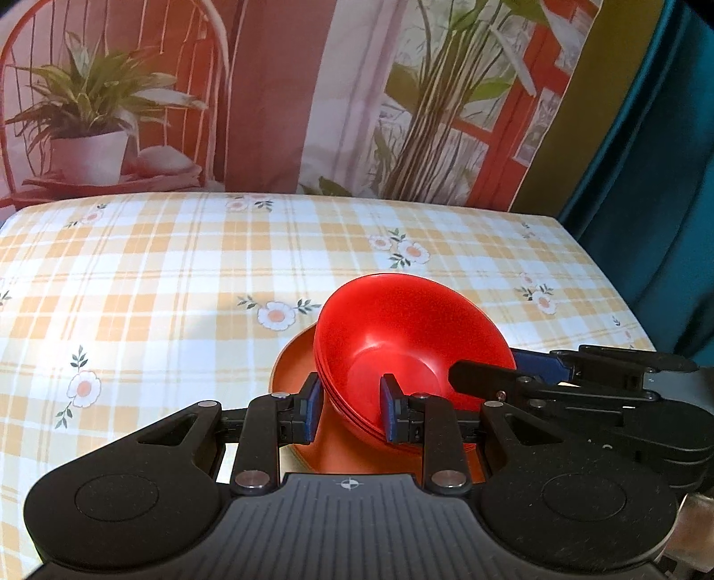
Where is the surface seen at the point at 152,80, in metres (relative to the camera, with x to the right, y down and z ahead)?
(-0.239, -0.268, 0.291)

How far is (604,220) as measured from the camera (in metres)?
0.49

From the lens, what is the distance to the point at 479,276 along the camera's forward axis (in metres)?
0.34

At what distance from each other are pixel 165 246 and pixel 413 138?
1.156ft

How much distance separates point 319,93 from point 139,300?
321 millimetres

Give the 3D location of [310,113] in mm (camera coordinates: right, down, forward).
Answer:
(-48, -241, 384)

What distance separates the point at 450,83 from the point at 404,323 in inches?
14.15

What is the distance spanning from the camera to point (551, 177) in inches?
21.24

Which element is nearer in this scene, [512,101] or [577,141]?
[512,101]

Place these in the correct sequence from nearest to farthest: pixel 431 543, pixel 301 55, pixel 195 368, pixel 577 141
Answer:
pixel 431 543, pixel 195 368, pixel 301 55, pixel 577 141

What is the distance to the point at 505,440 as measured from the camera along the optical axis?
0.07 m

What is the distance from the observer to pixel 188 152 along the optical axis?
15.32 inches

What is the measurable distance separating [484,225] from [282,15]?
0.39m

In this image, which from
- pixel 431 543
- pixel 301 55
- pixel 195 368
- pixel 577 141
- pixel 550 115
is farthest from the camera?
pixel 577 141

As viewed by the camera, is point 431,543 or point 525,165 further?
point 525,165

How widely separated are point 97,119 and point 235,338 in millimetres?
372

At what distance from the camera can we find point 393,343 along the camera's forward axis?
19.6 centimetres

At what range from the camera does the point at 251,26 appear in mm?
274

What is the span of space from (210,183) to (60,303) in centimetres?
29.0

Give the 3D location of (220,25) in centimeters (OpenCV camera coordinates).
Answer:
(-14.5, -31.2, 26.3)

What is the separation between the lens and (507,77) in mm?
356

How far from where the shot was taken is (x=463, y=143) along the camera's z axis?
43.8 centimetres

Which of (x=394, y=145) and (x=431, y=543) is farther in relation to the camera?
(x=394, y=145)
